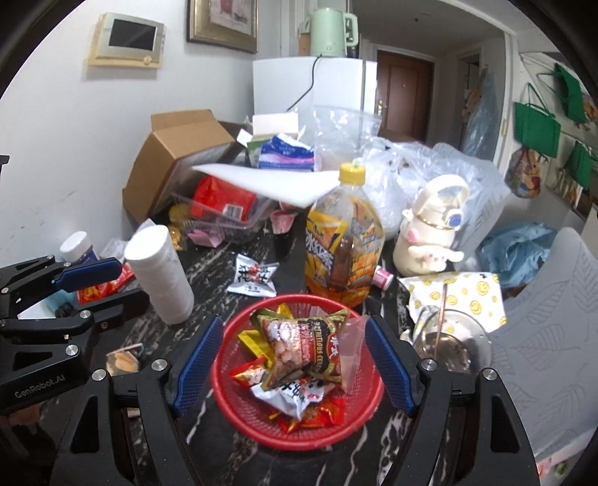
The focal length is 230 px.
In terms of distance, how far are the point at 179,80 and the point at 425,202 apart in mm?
746

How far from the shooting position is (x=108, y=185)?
0.397 metres

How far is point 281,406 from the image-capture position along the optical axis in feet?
0.594

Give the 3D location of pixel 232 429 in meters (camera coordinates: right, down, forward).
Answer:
(-0.069, 0.195, 0.197)

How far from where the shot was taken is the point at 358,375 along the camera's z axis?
0.223 metres

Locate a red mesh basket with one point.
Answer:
(224,396)

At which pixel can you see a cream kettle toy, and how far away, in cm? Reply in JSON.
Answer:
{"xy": [430, 232], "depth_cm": 30.6}

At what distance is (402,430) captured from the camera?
0.616ft

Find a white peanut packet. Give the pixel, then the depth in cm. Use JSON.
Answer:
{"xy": [252, 279], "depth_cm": 36.0}

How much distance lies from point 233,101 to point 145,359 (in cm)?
97.4

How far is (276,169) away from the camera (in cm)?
52.6

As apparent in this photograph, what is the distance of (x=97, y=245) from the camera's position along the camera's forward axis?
397 millimetres

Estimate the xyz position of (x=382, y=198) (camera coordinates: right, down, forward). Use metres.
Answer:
(0.151, -0.098, 0.369)

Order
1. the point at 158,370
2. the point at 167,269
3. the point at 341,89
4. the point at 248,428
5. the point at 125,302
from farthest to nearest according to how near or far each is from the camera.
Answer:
the point at 341,89, the point at 167,269, the point at 248,428, the point at 125,302, the point at 158,370

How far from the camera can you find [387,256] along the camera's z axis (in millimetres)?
431

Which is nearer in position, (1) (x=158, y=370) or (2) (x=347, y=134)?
(1) (x=158, y=370)

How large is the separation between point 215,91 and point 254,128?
0.351 m

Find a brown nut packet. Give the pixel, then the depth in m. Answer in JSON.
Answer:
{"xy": [303, 348], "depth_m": 0.187}

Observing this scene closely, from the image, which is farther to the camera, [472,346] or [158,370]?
[472,346]

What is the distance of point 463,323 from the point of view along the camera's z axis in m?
0.189

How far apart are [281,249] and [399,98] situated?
366.4cm
